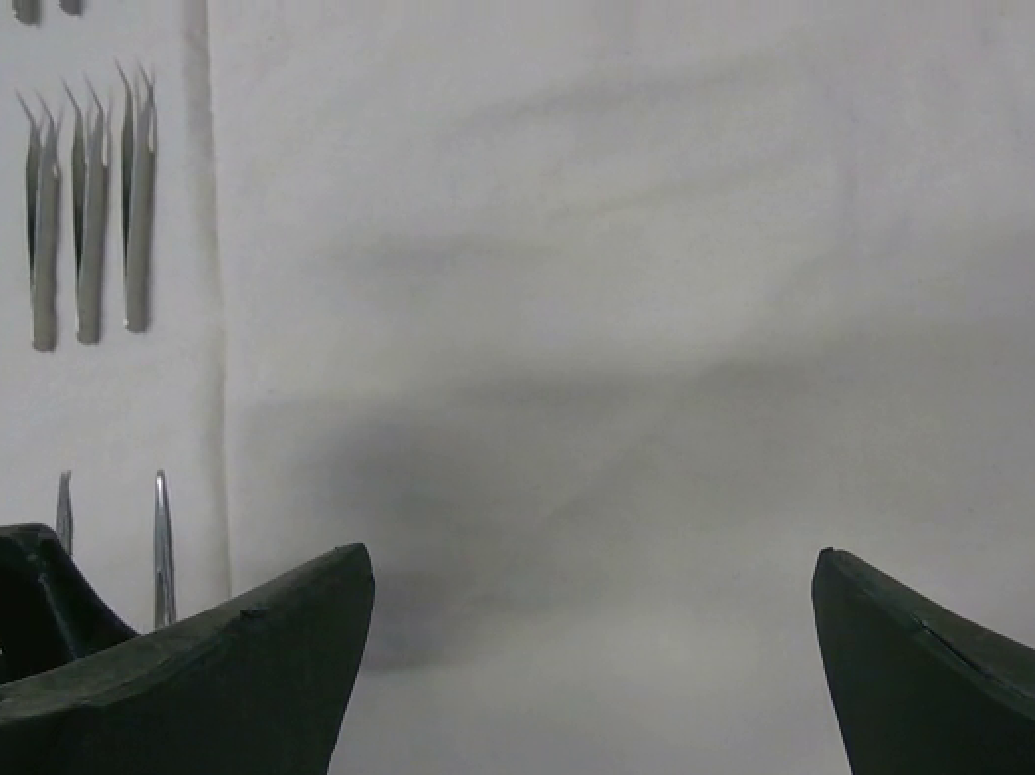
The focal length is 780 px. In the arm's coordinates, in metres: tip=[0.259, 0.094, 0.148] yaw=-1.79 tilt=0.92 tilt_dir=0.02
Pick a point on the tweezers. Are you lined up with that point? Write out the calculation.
Tweezers: at (139, 98)
Where the gripper would land, going straight down: (718, 525)
Error right in the picture ~ -0.263 m
Error up in the picture ~ 0.188 m
Picture right, in the arm's axes = (cos(yaw), sin(yaw)) = (cos(-1.79), sin(-1.79)) = (-0.217, -0.976)
Picture up, in the arm's axes = (-sin(yaw), cos(yaw)) = (0.976, -0.217)
Move = error right * picture right + error up * picture up = -0.263 * (-0.217, -0.976) + 0.188 * (0.976, -0.217) = (0.241, 0.216) m
Goal = tip + move = (0.259, 0.094) + (0.241, 0.216) = (0.500, 0.310) m
Distance to move = sqrt(0.241**2 + 0.216**2) = 0.324 m
Lined up (within 0.02 m)? 0.324 >= 0.02, so no
